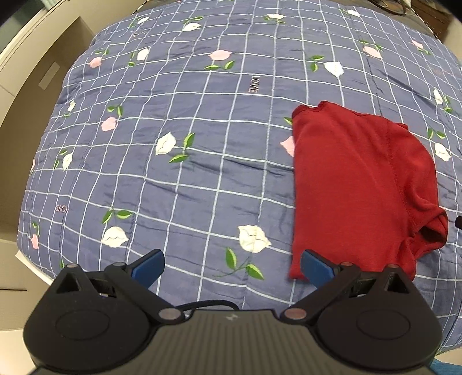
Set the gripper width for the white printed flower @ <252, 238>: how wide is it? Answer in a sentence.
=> A gripper closing on the white printed flower @ <252, 238> needs an opening of about 39 mm.
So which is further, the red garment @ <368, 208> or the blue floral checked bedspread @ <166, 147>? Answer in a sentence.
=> Between the red garment @ <368, 208> and the blue floral checked bedspread @ <166, 147>, the more distant from the lens is the blue floral checked bedspread.
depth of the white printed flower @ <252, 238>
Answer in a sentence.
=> The distance between the lens and the white printed flower @ <252, 238> is 308 mm.
